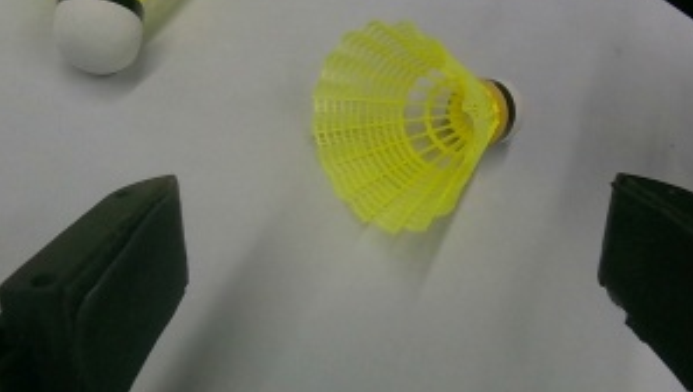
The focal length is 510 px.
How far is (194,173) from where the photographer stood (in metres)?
0.163

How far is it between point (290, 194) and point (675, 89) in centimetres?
23.0

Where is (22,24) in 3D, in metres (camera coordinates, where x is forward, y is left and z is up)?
(0.169, 0.112, 0.059)

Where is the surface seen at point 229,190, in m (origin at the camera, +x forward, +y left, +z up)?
(0.164, 0.038, 0.002)

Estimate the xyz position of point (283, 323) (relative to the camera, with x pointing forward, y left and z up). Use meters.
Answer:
(0.149, 0.018, -0.037)

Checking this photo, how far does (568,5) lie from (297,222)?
21.6 centimetres

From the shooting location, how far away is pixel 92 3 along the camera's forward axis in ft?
0.495

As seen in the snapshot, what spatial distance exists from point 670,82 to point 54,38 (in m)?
0.298

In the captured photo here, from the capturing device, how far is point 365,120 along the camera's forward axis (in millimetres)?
183

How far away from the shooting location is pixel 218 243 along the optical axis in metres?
0.154

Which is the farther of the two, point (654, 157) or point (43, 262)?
point (654, 157)

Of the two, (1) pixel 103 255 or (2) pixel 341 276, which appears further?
(2) pixel 341 276

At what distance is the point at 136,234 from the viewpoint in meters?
0.077

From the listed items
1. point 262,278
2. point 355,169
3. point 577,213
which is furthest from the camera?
point 577,213

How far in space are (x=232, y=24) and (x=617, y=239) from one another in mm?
162

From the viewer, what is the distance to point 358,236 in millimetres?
171

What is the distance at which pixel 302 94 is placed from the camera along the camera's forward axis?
0.192 m

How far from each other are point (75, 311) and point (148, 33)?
0.485 ft

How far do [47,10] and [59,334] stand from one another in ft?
0.518

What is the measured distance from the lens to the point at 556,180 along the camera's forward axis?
0.211m

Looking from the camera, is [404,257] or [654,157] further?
[654,157]

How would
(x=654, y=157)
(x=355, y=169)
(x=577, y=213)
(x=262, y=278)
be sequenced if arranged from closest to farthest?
(x=262, y=278) < (x=355, y=169) < (x=577, y=213) < (x=654, y=157)

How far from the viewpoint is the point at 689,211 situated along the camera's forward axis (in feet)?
0.255
